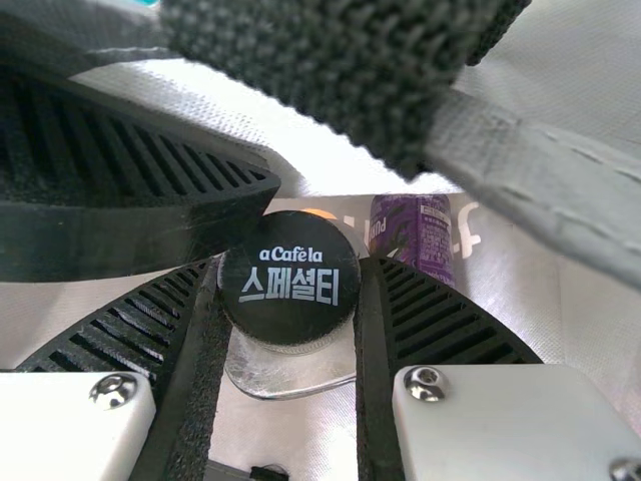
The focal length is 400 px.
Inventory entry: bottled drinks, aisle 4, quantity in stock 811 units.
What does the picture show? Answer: A black ribbed gripper is around a clear container with a black lid, with a purple can lying behind it on a pale surface.
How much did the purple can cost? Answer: Can't tell from the photo.
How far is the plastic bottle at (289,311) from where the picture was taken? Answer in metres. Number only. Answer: 0.102
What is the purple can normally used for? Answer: Holding a drink.
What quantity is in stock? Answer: The entry lists 811 units in stock.
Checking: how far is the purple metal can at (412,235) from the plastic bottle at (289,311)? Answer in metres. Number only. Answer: 0.152
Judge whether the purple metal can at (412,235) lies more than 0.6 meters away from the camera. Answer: No.
